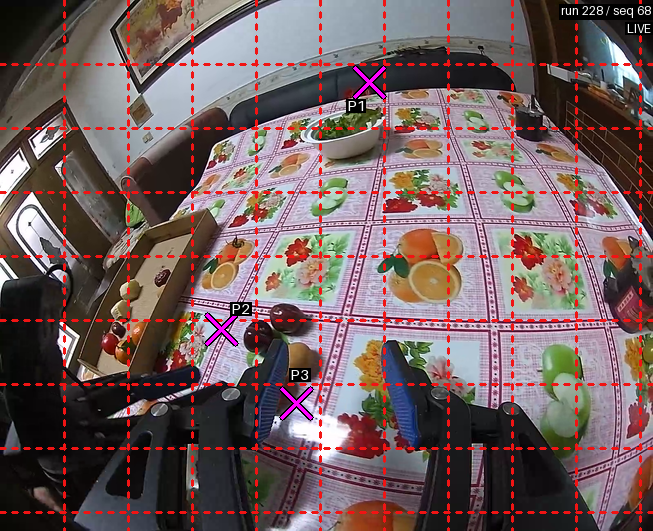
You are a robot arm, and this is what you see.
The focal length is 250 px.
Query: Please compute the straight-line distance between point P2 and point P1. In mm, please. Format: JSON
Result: {"answer_mm": 1461}
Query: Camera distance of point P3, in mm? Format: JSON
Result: {"answer_mm": 176}
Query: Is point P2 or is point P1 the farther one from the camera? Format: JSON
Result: {"answer": "point P1"}
